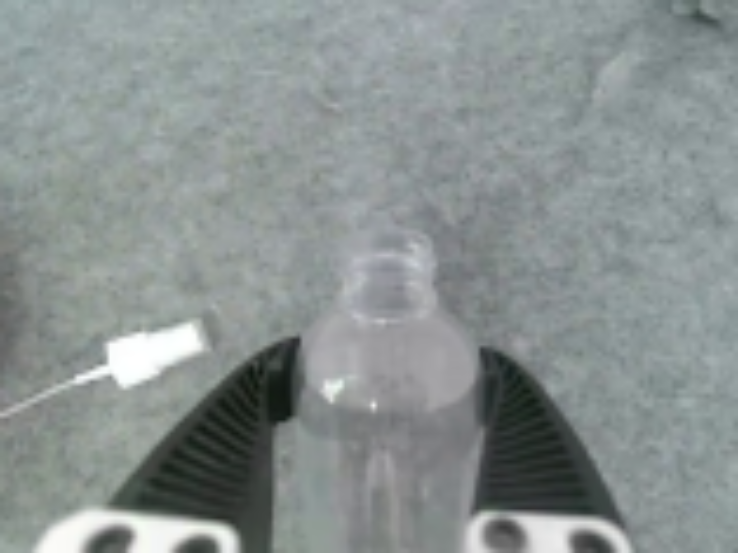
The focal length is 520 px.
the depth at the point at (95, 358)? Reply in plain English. Roughly 25.3 centimetres from the viewpoint.
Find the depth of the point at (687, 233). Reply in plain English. The depth is 28.2 centimetres.
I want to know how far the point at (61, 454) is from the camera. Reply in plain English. The depth is 23.7 centimetres.
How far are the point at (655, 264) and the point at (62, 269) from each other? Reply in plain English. Just about 31.0 centimetres.
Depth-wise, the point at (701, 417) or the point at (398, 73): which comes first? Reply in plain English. The point at (701, 417) is the nearer one.
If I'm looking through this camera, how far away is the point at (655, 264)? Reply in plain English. The point at (655, 264) sits about 27.5 centimetres away.
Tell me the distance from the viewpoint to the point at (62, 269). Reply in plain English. Close to 27.0 centimetres.
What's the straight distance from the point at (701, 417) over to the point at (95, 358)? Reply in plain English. About 29.2 centimetres, straight-line.
